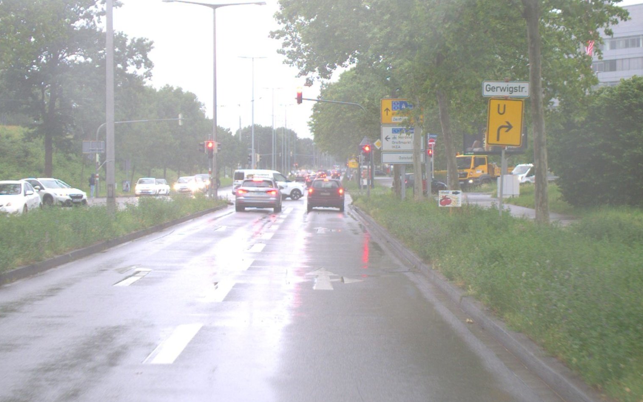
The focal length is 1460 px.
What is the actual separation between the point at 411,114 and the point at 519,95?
1695 inches

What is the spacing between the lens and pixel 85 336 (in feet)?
45.8

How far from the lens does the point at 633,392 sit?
9.23m

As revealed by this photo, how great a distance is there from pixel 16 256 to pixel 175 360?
7.91 meters

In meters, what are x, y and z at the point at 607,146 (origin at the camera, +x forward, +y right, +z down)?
(56.14, 11.05, -2.08)

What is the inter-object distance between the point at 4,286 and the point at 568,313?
9745 millimetres

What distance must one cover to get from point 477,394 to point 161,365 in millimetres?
11806

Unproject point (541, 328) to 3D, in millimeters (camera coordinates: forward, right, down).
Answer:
(12823, 1936, 1115)

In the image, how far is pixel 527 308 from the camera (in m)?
14.8

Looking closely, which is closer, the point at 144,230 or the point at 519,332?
the point at 519,332

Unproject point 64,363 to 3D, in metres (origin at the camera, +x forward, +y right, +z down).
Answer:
(12.09, -2.13, 1.34)

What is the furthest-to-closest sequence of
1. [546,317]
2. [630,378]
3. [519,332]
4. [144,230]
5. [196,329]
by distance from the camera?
[144,230] → [196,329] → [519,332] → [546,317] → [630,378]

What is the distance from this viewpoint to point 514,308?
1491 cm

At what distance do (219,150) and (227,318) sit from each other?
56.0 meters

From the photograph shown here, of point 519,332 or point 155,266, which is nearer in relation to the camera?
point 519,332

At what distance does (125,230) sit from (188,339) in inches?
699

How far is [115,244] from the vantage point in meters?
29.2

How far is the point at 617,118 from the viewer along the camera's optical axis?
5514 cm

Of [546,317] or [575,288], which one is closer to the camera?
[546,317]

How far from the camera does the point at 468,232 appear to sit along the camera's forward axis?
2703 cm

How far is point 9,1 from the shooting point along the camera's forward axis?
176 ft

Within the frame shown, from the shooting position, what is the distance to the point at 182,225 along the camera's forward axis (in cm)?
4066

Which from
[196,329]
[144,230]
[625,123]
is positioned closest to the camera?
[196,329]
